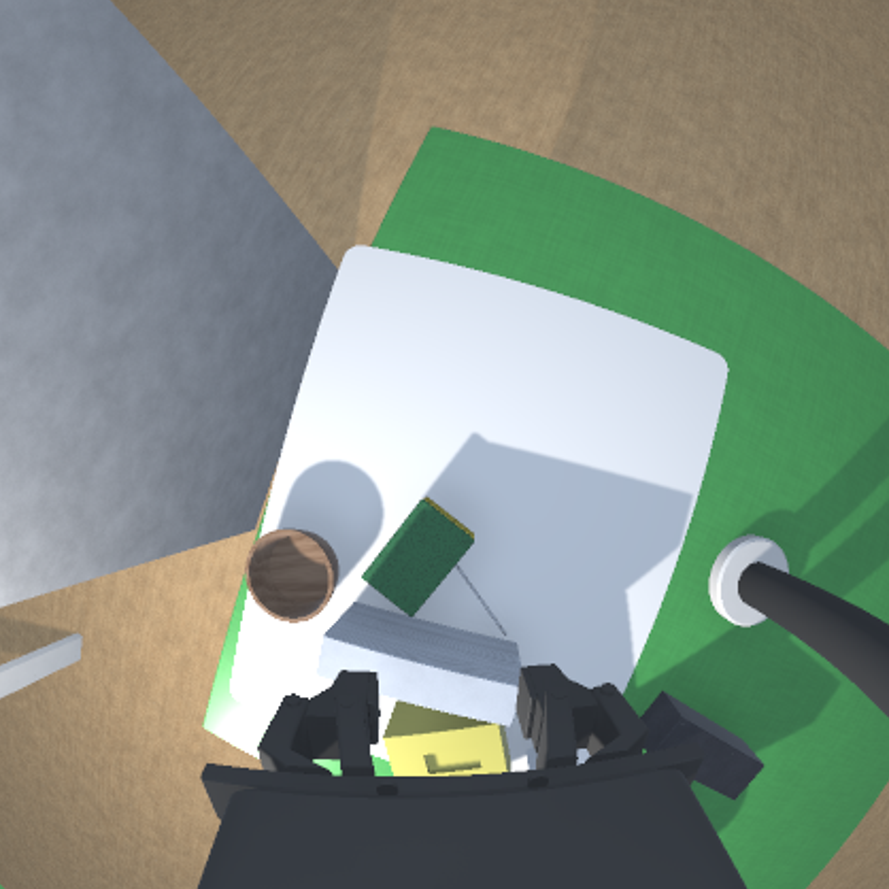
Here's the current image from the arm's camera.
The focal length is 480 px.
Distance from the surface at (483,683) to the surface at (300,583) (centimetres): 20.8
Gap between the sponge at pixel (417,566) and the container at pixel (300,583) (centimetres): 2.5
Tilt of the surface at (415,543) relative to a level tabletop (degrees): 0
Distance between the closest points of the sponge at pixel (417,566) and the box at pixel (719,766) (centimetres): 25.7
